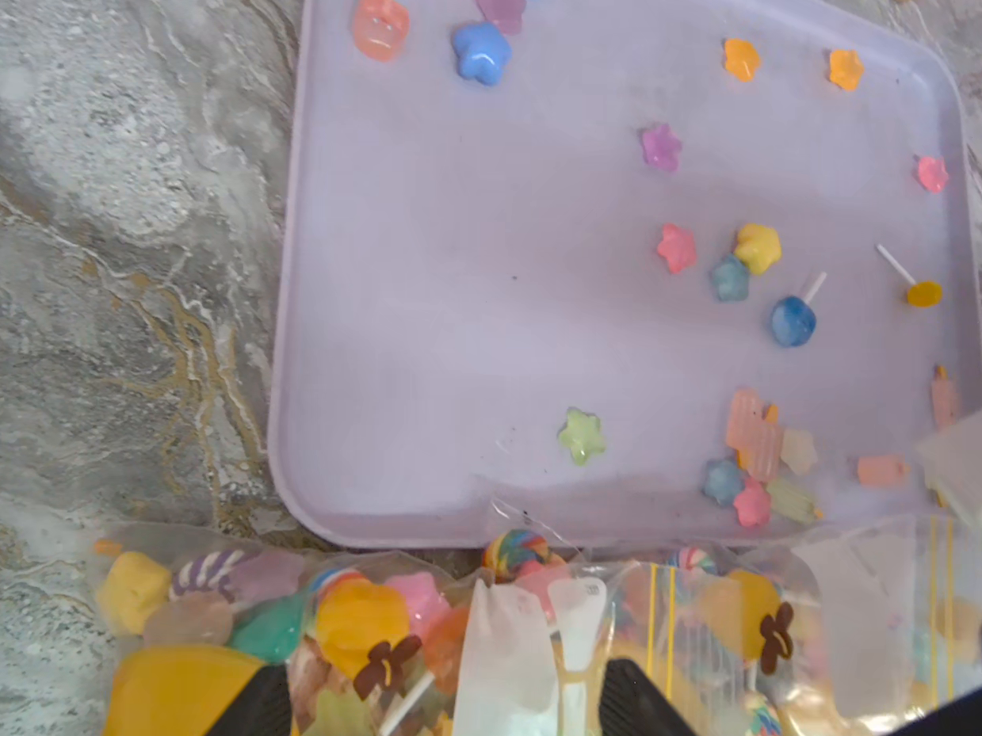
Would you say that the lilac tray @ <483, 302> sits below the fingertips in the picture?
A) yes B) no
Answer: B)
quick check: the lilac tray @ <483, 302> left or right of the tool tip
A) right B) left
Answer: A)
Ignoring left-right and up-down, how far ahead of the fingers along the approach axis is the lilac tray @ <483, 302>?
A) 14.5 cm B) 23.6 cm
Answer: A)
